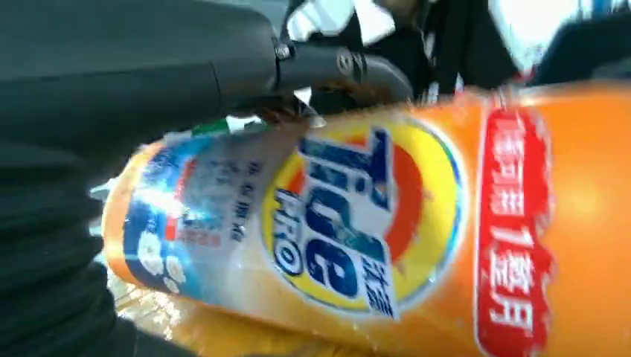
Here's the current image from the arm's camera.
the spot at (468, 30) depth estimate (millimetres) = 531
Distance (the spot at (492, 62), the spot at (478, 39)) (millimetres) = 46
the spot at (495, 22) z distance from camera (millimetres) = 524
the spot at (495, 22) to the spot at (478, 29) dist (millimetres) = 28
